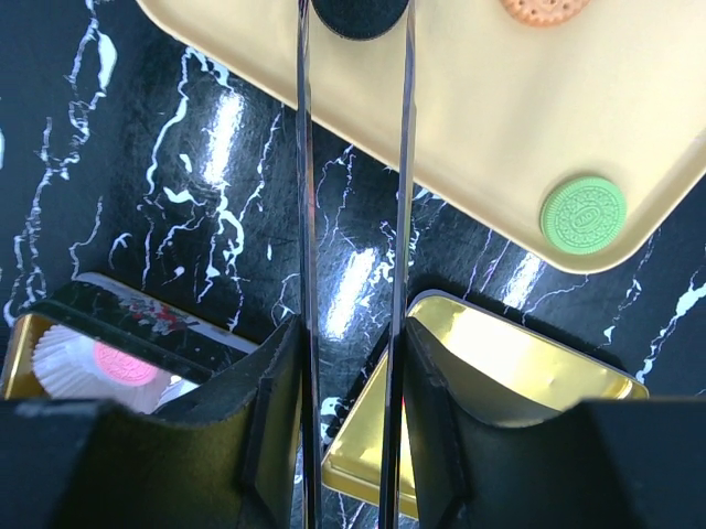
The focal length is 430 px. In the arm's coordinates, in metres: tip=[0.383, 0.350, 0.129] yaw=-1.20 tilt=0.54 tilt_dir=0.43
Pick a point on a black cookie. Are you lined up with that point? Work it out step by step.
Black cookie: at (354, 19)
Where the gripper would land: (360, 238)
Gap right in the image ≈ -0.002 m
Gap up in the image ≈ 0.113 m
Image right, in the arm's axes = (cos(yaw), sin(yaw)) = (cos(-1.20), sin(-1.20)) = (0.362, -0.932)
Image up, in the arm's axes = (-sin(yaw), cos(yaw)) = (0.932, 0.362)
Move = gap right * image right + gap up * image up = -0.002 * (0.362, -0.932) + 0.113 * (0.932, 0.362) = (0.105, 0.043) m
New position = tip + move = (0.383, 0.350) + (0.105, 0.043) = (0.488, 0.393) m
Length of the move = sqrt(0.105^2 + 0.043^2) = 0.113 m
Lined up (within 0.02 m)? 0.113 >= 0.02, so no
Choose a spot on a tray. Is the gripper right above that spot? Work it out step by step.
Tray: at (527, 107)
Where the gripper would land: (360, 238)
Gap right in the image ≈ 0.089 m
Gap up in the image ≈ 0.074 m
Image right, in the arm's axes = (cos(yaw), sin(yaw)) = (cos(-1.20), sin(-1.20)) = (0.362, -0.932)
Image up, in the arm's axes = (-sin(yaw), cos(yaw)) = (0.932, 0.362)
Move = gap right * image right + gap up * image up = 0.089 * (0.362, -0.932) + 0.074 * (0.932, 0.362) = (0.101, -0.056) m
New position = tip + move = (0.383, 0.350) + (0.101, -0.056) = (0.484, 0.294) m
Length of the move = sqrt(0.101^2 + (-0.056)^2) = 0.115 m
Lined up (within 0.02 m)? 0.115 >= 0.02, so no
